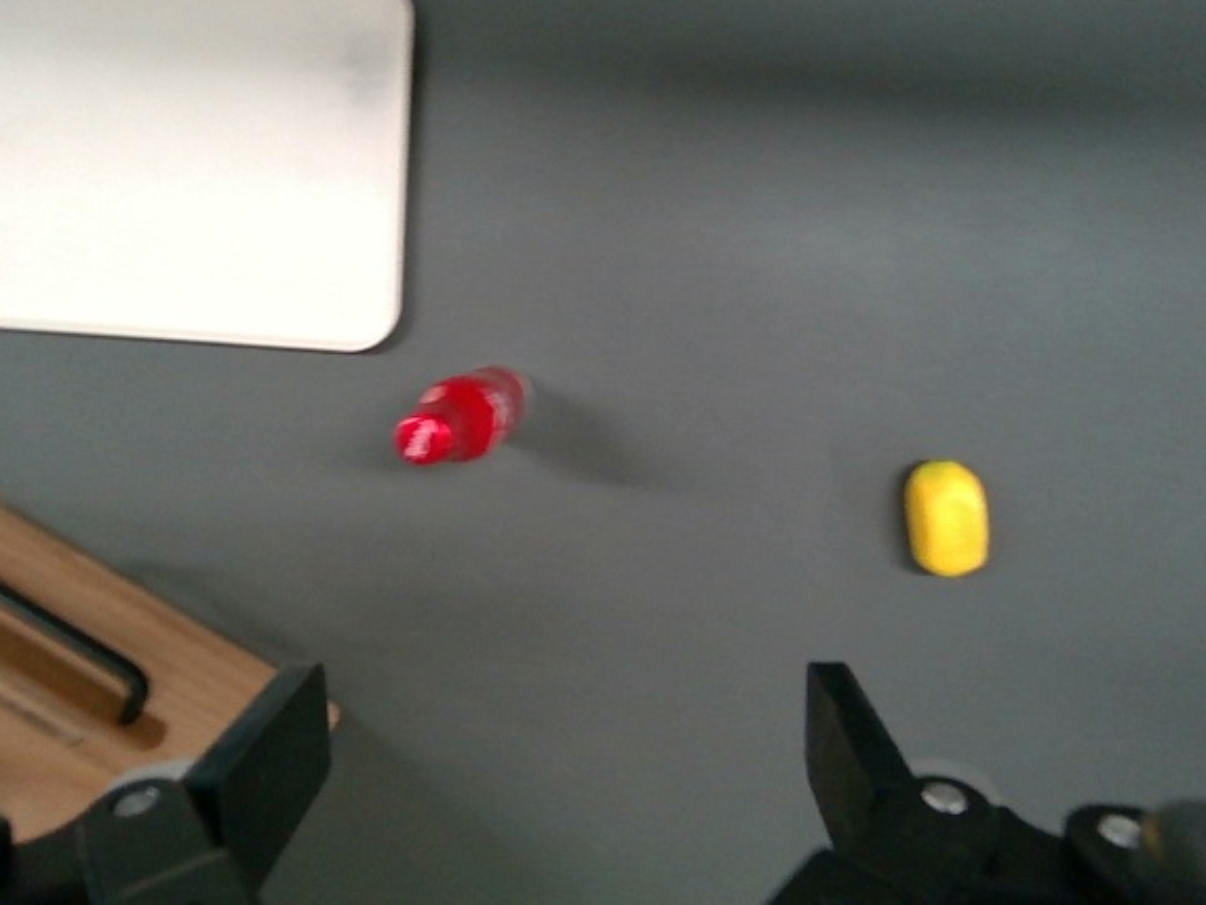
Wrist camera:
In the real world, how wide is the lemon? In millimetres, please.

55

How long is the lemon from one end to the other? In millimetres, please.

79

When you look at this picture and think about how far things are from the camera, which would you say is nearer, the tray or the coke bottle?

coke bottle

